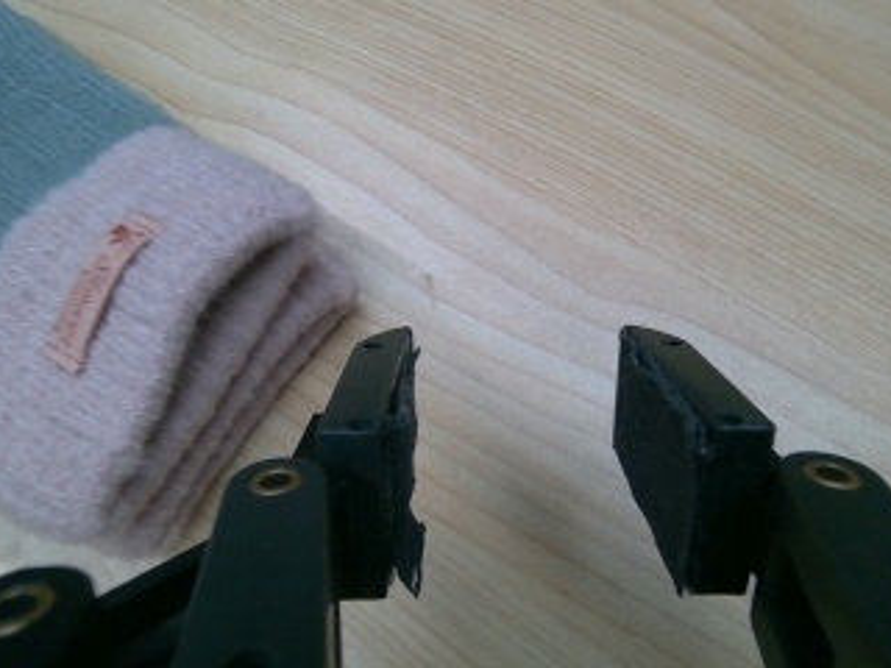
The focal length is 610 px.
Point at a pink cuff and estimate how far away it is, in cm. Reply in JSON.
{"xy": [87, 346], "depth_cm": 11.0}
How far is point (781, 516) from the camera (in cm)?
6.5
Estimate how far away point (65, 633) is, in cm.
5.0
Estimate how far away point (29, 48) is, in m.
0.18
